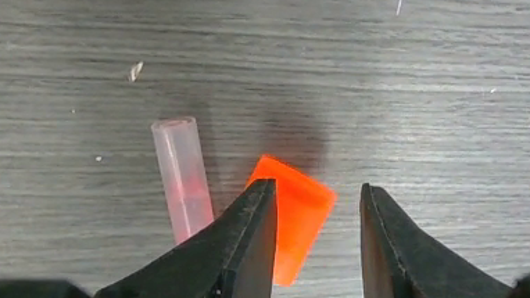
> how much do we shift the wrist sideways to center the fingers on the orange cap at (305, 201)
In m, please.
0.003 metres left
